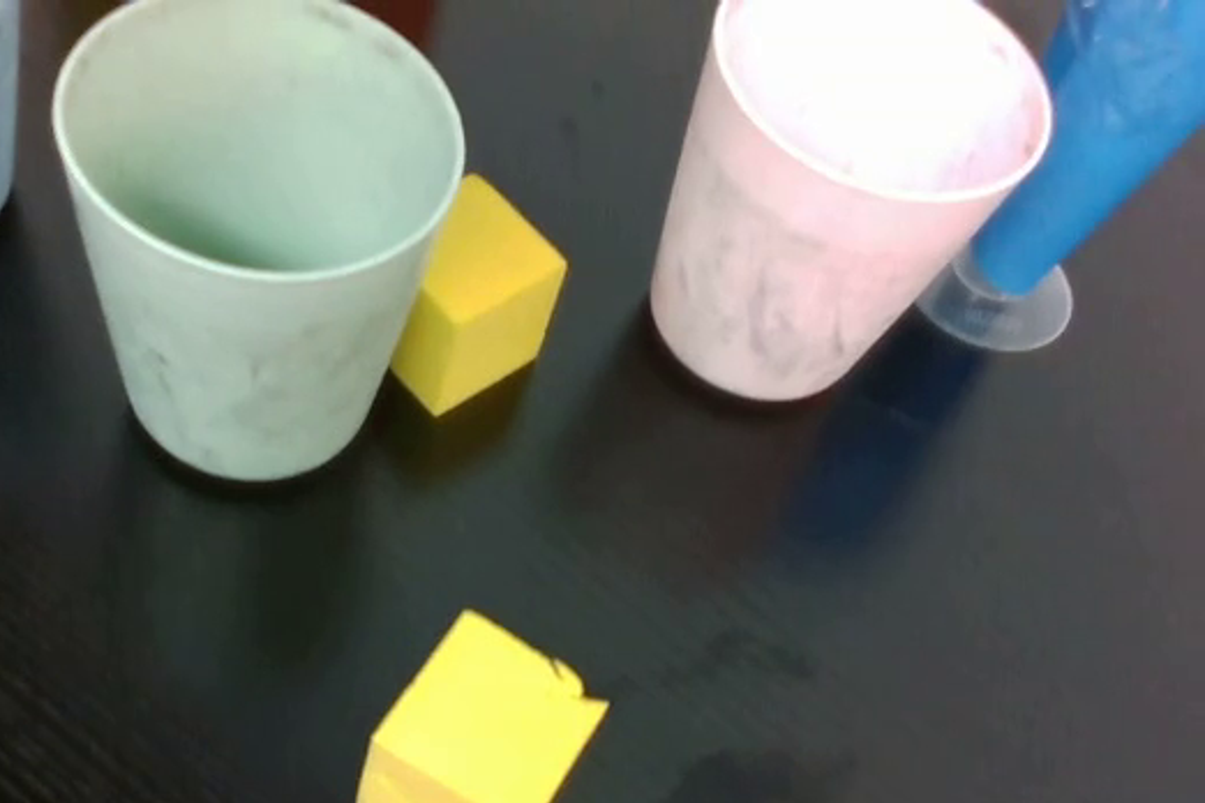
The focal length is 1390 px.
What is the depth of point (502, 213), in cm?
35.0
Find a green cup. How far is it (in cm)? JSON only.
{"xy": [259, 231], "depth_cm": 35.0}
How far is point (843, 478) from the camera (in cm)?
38.0
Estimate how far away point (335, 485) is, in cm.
34.9
